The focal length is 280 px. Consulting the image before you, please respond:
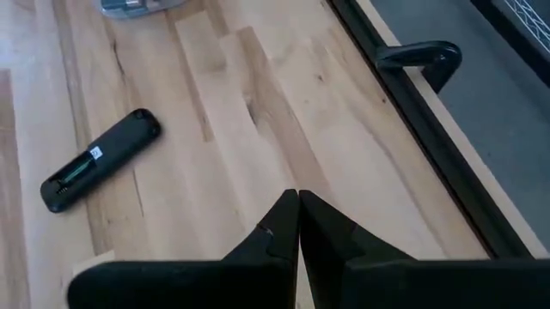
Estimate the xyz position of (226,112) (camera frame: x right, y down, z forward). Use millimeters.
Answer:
(-51, -46, 305)

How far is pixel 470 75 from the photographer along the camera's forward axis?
3.616 ft

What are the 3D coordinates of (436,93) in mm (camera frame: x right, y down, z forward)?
(174, -64, 295)

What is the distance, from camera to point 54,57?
35.5cm

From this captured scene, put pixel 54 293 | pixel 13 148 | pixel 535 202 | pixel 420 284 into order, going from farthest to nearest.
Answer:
pixel 535 202
pixel 13 148
pixel 54 293
pixel 420 284

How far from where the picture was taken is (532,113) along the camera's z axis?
40.70 inches

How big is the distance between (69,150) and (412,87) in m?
0.37

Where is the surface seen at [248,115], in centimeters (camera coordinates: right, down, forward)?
(-2.6, -4.2, 30.0)

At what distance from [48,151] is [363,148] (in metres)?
0.35

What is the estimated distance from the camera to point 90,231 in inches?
10.98

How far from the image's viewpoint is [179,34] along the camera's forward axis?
0.34 m

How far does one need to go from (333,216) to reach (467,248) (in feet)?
0.73

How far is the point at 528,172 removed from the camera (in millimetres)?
981

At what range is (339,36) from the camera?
317 millimetres

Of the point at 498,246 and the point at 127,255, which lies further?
the point at 127,255

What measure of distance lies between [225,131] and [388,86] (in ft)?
0.57

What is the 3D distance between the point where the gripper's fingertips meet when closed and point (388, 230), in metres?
0.17

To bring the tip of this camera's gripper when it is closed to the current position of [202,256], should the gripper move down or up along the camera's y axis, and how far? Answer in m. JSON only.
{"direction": "down", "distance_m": 0.076}

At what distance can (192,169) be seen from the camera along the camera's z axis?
288mm

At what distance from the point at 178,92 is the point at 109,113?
0.08 meters

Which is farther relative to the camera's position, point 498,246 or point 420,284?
point 498,246

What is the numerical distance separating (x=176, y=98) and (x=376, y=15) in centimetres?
24.3

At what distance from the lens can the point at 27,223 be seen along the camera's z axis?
0.29m

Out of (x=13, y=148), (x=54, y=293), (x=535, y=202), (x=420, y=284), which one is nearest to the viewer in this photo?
(x=420, y=284)

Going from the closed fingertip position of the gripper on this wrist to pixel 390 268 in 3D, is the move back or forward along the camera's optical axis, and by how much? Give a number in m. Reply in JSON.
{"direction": "back", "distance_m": 0.068}

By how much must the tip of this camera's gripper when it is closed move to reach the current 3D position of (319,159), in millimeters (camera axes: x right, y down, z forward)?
(35, -14, 167)

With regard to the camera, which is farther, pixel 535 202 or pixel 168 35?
pixel 535 202
